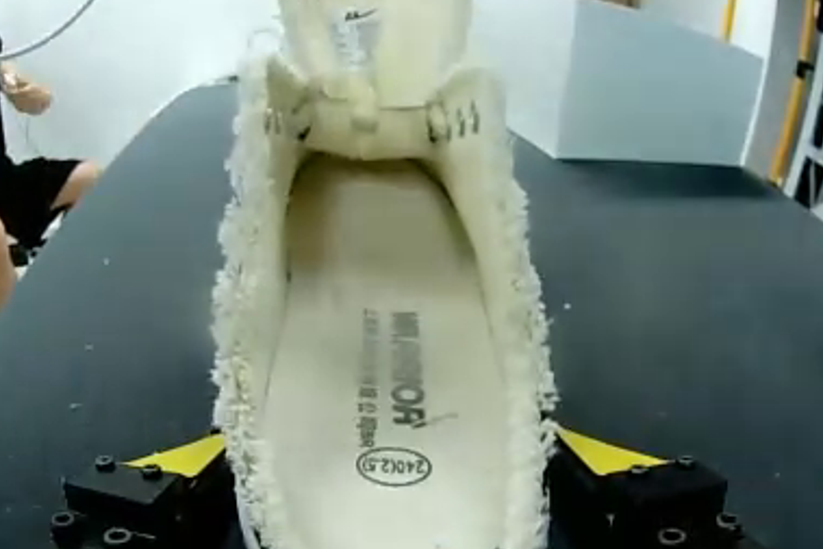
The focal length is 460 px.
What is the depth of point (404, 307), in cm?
13.6
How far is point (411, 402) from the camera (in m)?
0.115
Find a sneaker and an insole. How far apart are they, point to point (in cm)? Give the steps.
Sneaker: pixel (385, 369), depth ≈ 12.2 cm
Insole: pixel (385, 432), depth ≈ 10.8 cm
Gap across the image ≈ 1.3 cm
Depth gap = 12.2 - 10.8 = 1.4 cm
Straight-line distance = √(gap across the image² + depth gap²) = √(1.3² + 1.4²) = 1.9 cm
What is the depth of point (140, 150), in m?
0.364
